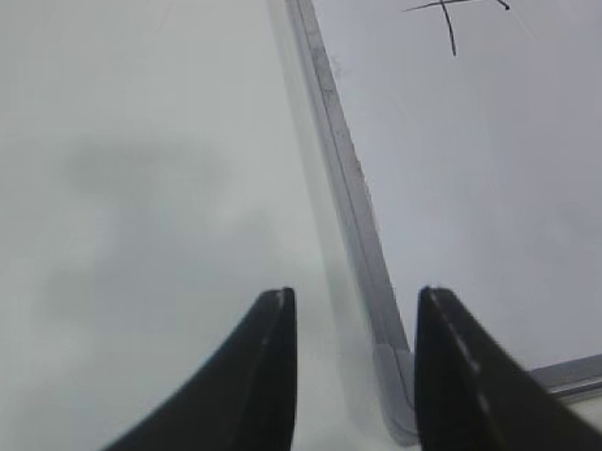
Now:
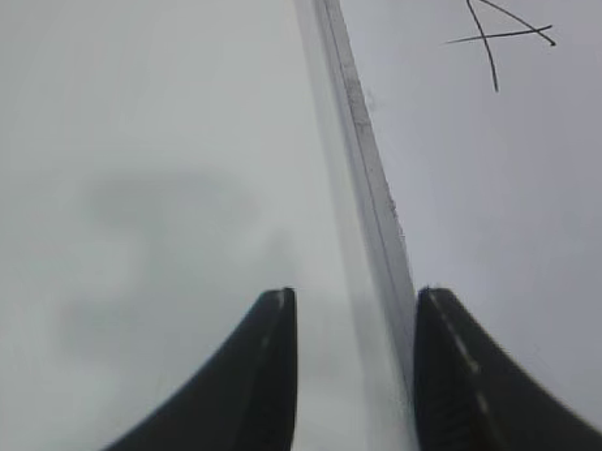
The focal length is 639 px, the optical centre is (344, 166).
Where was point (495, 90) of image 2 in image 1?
[453, 55]
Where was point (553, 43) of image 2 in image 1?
[507, 7]
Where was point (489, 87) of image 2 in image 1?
[447, 52]
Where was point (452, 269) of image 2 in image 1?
[417, 227]
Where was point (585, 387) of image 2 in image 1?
[539, 329]
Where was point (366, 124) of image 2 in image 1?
[333, 93]
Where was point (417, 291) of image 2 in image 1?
[385, 249]
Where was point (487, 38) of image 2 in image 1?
[446, 4]
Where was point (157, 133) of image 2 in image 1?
[129, 108]
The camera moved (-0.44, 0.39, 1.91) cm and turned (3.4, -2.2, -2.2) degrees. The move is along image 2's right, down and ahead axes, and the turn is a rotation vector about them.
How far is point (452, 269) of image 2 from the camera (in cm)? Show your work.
In image 1: (417, 227)
Lens distortion: small
Without the rotation = (417, 227) rotated by (-3.4, 2.2, 2.2) degrees = (439, 269)
Parallax in x = 439 - 452 = -13 px
Pixels from centre = 439 - 344 = 95 px
Depth = (focal length × move right - pixels from centre × move ahead) / parallax = (639 × (-0.44) - 95 × 1.91) / (-13) = (-281.16 - 181.45) / (-13) = -462.61 / (-13) = 35.6 cm
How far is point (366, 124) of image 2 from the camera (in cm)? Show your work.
In image 1: (333, 93)
Lens distortion: small
Without the rotation = (333, 93) rotated by (-3.4, 2.2, 2.2) degrees = (360, 131)
Parallax in y = 131 - 124 = 7 px, too small to triangulate
Estimated depth ≈ 43.1 cm
